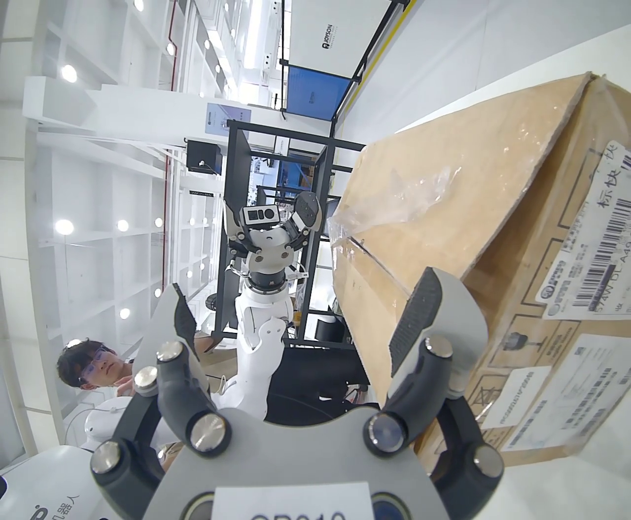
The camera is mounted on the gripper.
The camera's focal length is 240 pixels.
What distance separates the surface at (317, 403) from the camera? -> Estimated at 87.4 centimeters.
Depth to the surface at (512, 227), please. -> The surface at (512, 227) sits about 11.6 centimeters away.
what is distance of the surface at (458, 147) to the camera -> Close to 15.1 centimeters.
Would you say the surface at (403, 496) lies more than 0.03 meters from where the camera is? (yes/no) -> yes
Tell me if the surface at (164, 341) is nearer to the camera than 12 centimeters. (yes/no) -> yes
